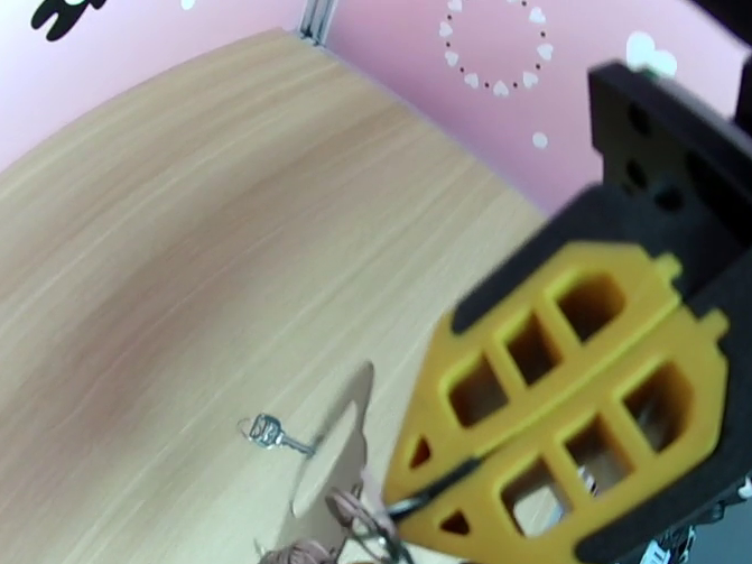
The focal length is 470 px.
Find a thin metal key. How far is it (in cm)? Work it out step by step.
Pixel: (266, 432)
Endpoints: (252, 423), (310, 455)
Span in pixels = sqrt((310 - 252)**2 + (455 - 423)**2) = 66 px
True span ~ 5.2 cm
Depth = focal length * true span / span in pixels = 470 * 5.2 / 66 = 37.0 cm
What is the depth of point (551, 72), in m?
0.517
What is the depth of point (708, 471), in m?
0.054
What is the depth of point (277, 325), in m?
0.391
